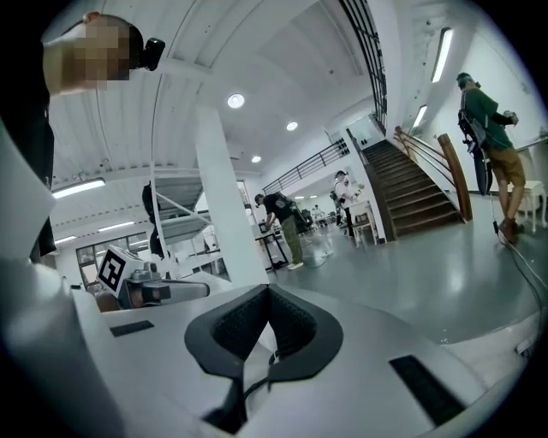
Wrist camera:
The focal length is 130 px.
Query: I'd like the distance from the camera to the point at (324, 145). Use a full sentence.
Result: From the viewpoint of this photo, the point at (324, 145) is 550.9 centimeters away.
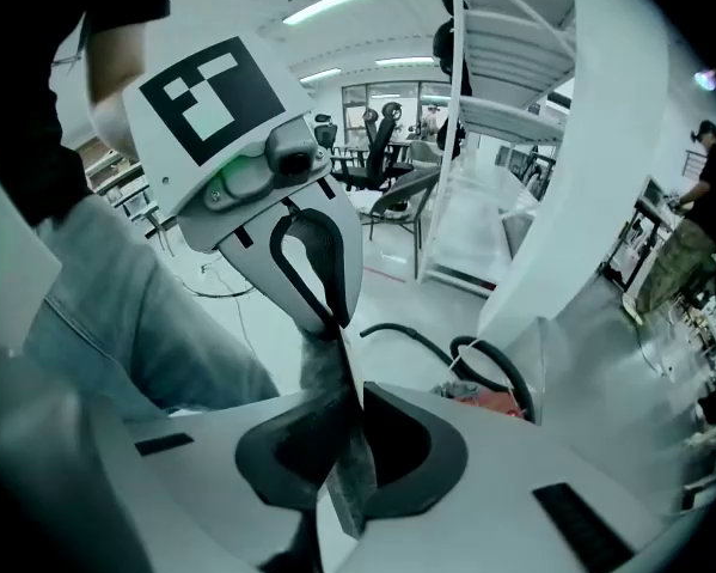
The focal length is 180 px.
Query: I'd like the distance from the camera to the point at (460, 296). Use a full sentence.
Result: From the viewpoint of this photo, the point at (460, 296) is 105.9 centimeters away.
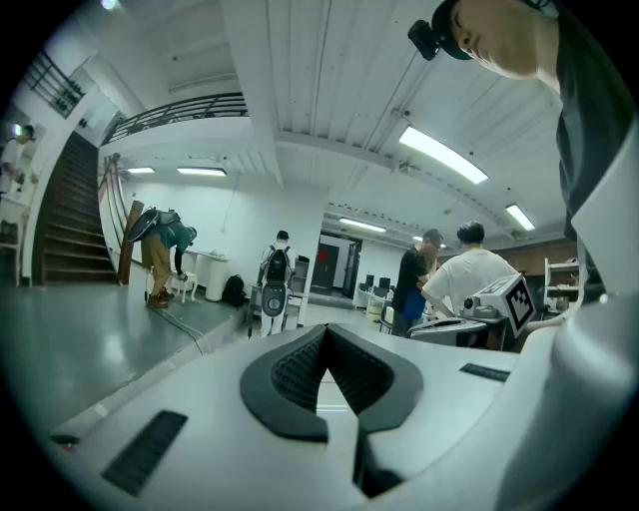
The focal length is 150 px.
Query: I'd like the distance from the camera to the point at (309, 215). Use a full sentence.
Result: From the viewpoint of this photo, the point at (309, 215) is 309.8 centimeters away.
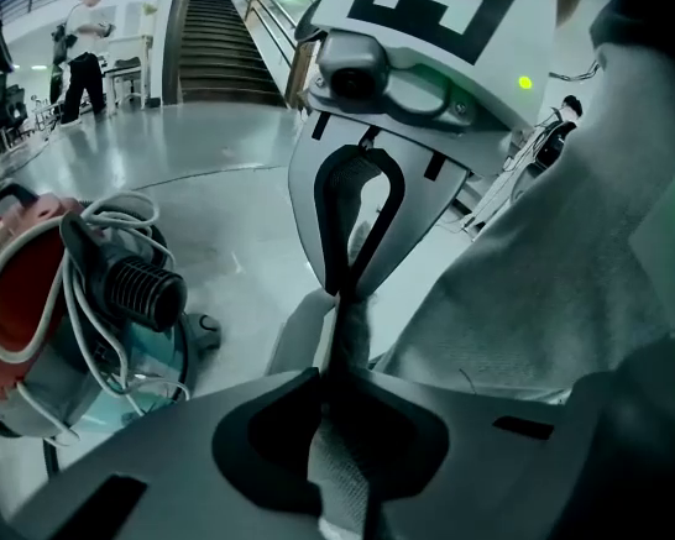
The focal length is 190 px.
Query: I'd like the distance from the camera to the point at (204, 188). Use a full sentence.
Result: From the viewpoint of this photo, the point at (204, 188) is 37.6 centimeters away.
